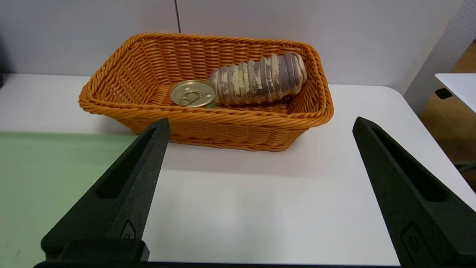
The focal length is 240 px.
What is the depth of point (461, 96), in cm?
87.6
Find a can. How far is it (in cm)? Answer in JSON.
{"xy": [194, 92], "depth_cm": 35.6}
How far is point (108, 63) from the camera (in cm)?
33.0
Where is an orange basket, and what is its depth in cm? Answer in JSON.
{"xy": [159, 60], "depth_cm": 41.1}
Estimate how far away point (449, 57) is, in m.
1.124
